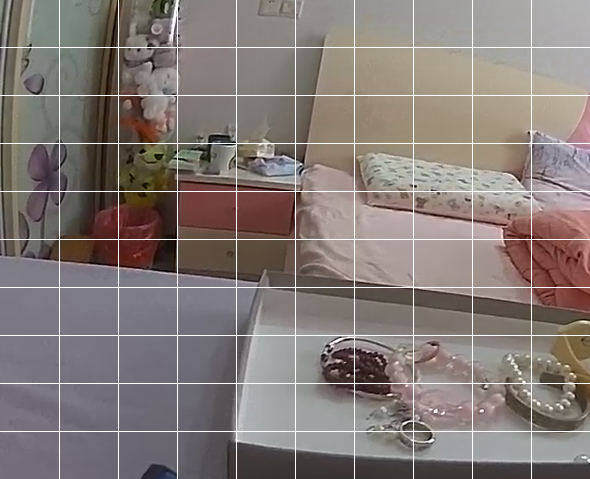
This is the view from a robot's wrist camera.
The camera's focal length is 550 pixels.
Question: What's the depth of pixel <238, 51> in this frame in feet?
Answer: Its depth is about 7.2 feet.

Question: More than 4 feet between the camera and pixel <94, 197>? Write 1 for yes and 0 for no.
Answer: 1

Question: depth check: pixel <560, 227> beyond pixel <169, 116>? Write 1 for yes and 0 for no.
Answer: 0

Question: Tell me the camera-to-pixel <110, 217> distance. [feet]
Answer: About 6.6 feet.

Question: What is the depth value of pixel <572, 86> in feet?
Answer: Roughly 7.2 feet from the viewpoint.

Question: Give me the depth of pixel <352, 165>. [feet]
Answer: I'd say 7.4 feet.

